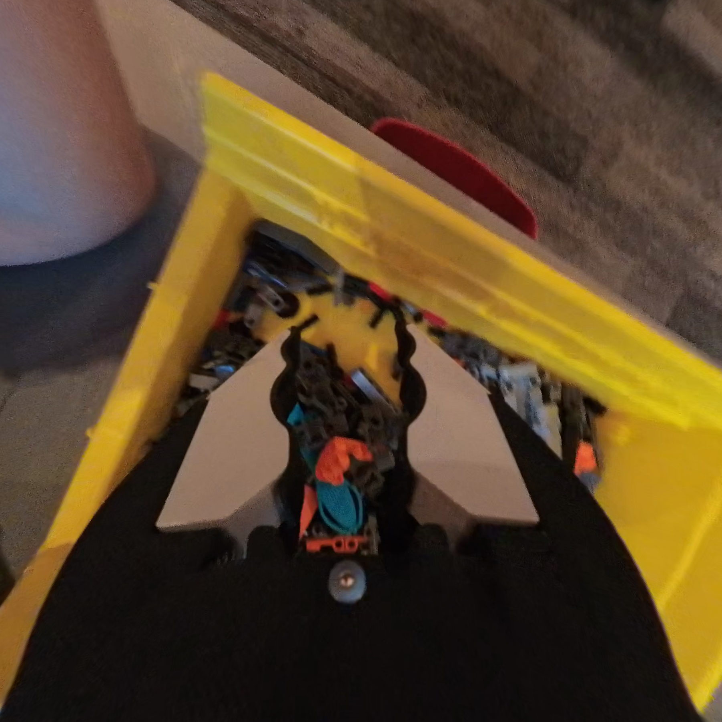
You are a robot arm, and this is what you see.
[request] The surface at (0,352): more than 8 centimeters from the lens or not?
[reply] Yes
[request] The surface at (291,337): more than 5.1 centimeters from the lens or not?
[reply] Yes
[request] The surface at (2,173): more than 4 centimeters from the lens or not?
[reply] Yes
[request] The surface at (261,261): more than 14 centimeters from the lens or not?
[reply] Yes
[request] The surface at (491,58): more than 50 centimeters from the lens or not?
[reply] Yes
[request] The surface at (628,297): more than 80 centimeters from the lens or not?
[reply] Yes
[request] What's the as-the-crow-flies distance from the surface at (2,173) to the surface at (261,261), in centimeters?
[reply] 10.2 centimeters
